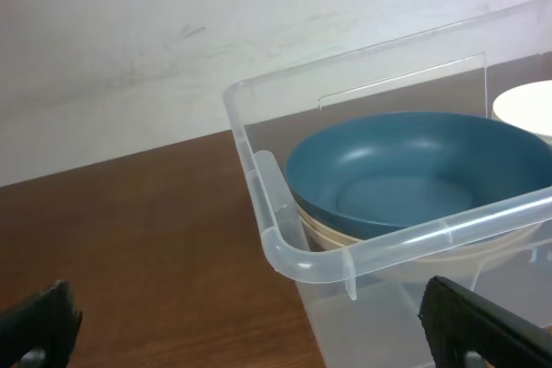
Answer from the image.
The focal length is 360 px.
Query: Sideways, where's the bowl at (x=394, y=170) compared to the fingertips (m)? A rough figure will do.
Result: Just about 0.14 m right.
Query: Ignoring left-right and up-down, how far ahead of the fingers along the gripper's pointing direction is the bowl at (x=394, y=170) (m)? A rough figure will do.
Result: It's 0.26 m.
